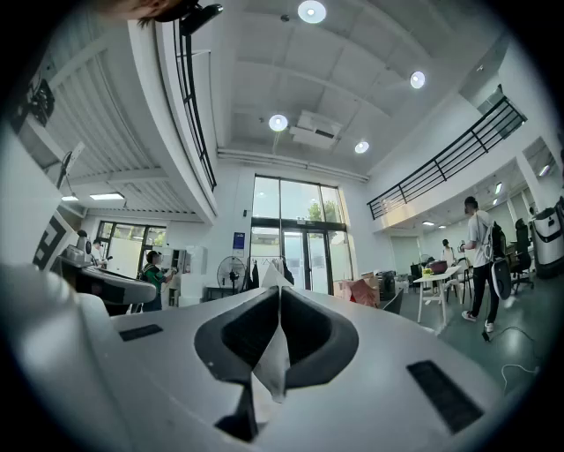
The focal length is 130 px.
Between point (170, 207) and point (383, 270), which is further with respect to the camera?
point (383, 270)

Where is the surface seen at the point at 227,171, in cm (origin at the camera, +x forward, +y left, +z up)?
(409.2, 180.6, 172.8)

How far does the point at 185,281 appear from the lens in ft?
7.968

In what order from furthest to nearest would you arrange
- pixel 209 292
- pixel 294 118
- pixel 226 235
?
1. pixel 294 118
2. pixel 226 235
3. pixel 209 292

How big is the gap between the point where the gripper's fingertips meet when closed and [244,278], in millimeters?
3433

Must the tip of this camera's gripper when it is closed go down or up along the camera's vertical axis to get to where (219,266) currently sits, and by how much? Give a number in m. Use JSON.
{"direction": "down", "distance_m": 0.929}

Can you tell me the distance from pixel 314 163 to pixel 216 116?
3.459 m

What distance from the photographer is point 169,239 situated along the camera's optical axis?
299.3cm

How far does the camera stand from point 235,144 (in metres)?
4.360

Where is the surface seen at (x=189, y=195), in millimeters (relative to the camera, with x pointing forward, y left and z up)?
(2041, 1613, 494)

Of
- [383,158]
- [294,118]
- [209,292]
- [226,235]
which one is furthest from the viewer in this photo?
[383,158]

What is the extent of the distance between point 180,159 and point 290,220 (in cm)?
339.7

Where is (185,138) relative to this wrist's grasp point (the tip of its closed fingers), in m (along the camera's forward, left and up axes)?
(1.192, 1.215, 1.135)

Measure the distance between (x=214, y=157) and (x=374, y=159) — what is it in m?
6.030

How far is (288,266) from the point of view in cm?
387.0

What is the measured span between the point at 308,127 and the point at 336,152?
207.8 centimetres

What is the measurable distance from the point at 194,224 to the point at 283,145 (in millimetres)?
4133

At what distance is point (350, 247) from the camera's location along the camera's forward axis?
438.6 cm

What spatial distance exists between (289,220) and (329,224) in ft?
4.778

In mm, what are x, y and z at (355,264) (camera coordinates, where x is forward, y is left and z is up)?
(4045, -2449, -1355)

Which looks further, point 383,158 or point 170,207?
point 383,158

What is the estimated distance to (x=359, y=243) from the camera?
14.101 feet

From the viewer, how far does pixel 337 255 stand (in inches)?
168.74

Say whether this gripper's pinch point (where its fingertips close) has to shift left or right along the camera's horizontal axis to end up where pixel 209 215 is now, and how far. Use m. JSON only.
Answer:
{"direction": "left", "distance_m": 1.733}

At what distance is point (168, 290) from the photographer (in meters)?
2.260

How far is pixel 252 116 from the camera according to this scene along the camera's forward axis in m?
3.666
